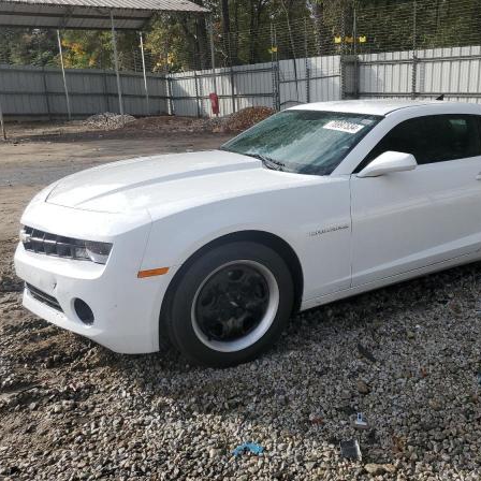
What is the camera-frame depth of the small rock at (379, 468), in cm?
238.7
